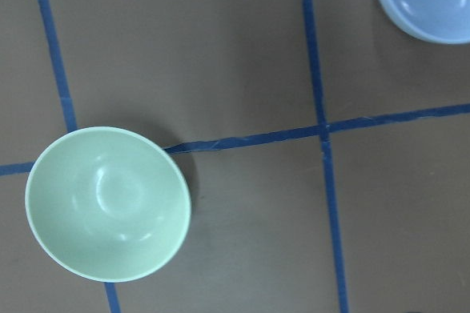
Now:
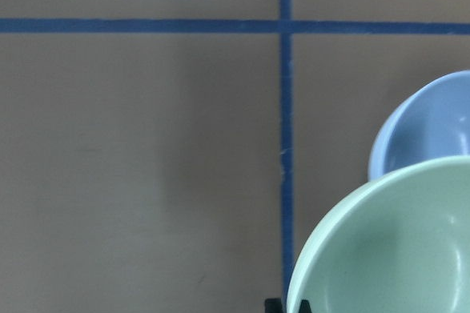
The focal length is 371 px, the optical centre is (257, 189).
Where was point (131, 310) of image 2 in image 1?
[199, 109]
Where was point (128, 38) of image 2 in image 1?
out of view
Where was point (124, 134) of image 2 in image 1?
out of view
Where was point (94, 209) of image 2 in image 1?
[166, 27]
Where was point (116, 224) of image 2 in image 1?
[182, 39]
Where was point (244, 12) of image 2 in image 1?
out of view
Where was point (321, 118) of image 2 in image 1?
out of view
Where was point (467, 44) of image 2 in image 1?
out of view
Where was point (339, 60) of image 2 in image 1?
out of view
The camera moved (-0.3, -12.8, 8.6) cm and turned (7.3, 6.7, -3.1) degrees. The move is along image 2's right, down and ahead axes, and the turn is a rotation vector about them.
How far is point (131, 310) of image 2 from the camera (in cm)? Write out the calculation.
Same point in image 1: (199, 109)
Lens distortion: small
With the camera's turn undone = (199, 109) rotated by (-7.3, -6.7, 3.1) degrees = (158, 152)
Disparity in y = 152 − 310 = -158 px
Pixels from centre = 152 − 189 = -37 px
Depth = (focal length × move down − pixels from centre × move ahead) ÷ disparity = (371 × (-12.8) − (-37) × 8.6) ÷ (-158) = (-4748.8 − (-318.2)) ÷ (-158) = -4430.6 ÷ (-158) = 28.0 cm
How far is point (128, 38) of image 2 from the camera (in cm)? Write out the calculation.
Same point in image 1: out of view, so can't triangulate
Depth ≈ 26.4 cm
